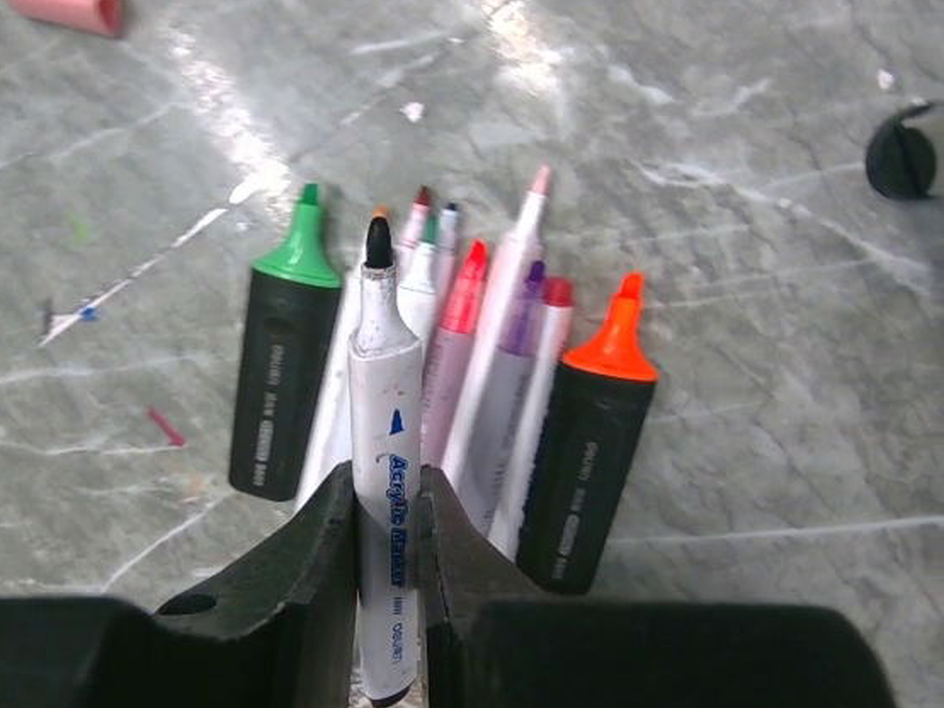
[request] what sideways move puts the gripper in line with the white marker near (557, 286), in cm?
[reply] right: 4.5 cm
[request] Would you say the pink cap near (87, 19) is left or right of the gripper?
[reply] left
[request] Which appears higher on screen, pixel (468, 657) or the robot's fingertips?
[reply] the robot's fingertips
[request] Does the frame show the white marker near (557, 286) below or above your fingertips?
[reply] above
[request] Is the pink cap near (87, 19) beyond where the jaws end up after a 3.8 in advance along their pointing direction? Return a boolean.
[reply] true
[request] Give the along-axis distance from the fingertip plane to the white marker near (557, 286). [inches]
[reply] 2.4 in
